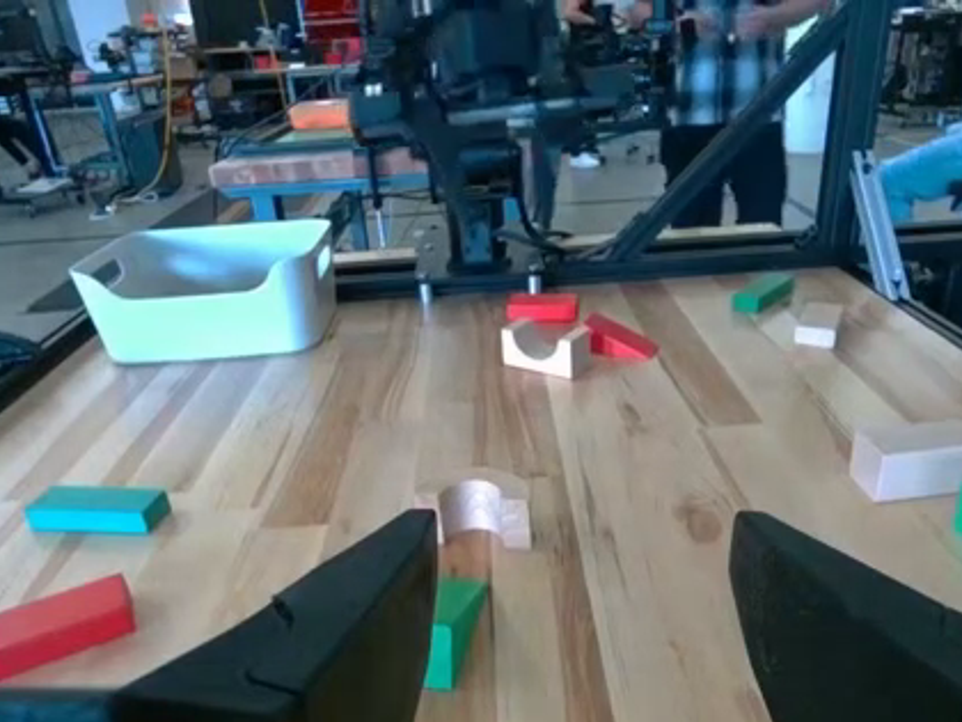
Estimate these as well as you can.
[request] Which way, up or down in its own camera frame, should the end effector shift to point directly at the red block at (33, 633)?
[reply] Down.
[request] Before grasping the red block at (33, 633), does the gripper need to go left? Answer yes or no.
[reply] Yes.
[request] Do we move right or left to line up with the wood block at (915, 459)?
[reply] Right.
[request] How far past the fingertips, in the pointing direction, is the red block at (33, 633)?
[reply] 172 mm.
